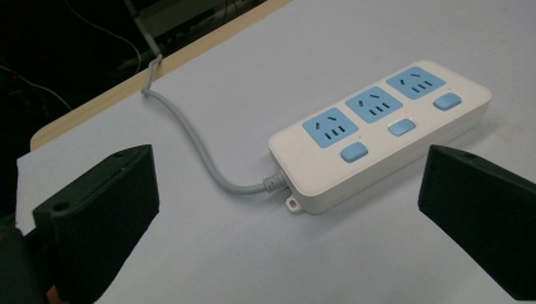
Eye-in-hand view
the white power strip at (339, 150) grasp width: 74 mm.
